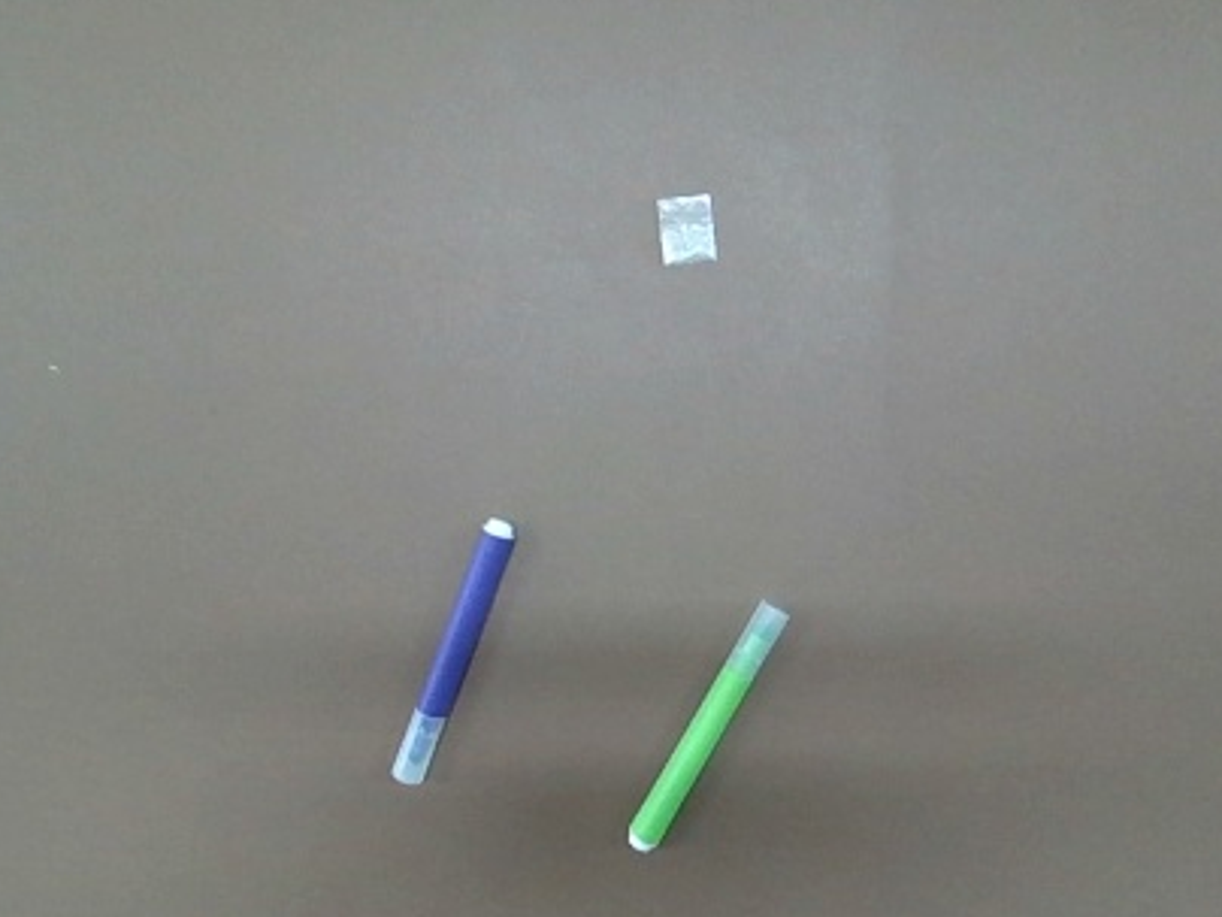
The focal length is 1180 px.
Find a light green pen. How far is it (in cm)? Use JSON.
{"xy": [721, 706], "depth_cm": 54.0}
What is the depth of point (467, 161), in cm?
52.6
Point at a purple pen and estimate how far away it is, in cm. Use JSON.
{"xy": [497, 534], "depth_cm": 54.1}
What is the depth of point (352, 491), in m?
0.54
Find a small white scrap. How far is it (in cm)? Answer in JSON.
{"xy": [685, 225], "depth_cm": 52.6}
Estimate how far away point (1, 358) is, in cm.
54.4
